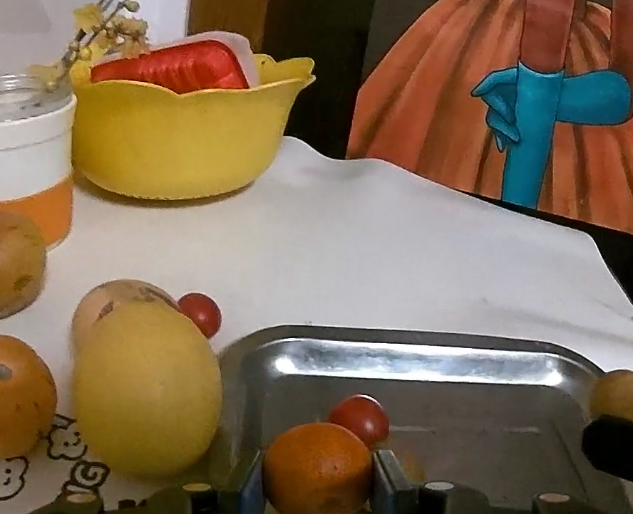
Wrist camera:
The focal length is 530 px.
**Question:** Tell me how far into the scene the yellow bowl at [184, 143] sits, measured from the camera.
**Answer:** 334 mm

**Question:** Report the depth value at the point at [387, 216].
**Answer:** 426 mm

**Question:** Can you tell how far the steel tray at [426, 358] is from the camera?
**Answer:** 253 mm

